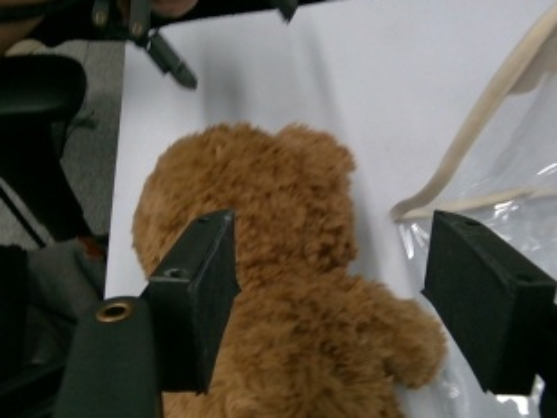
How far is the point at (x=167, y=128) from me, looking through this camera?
39.8 centimeters.
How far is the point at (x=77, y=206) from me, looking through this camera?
58.0 centimeters.
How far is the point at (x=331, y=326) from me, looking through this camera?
17.9 centimeters.
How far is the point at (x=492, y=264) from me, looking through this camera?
7.3 centimeters.
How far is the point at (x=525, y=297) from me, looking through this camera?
6.6 centimeters.
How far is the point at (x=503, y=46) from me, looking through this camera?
41.4 centimeters.
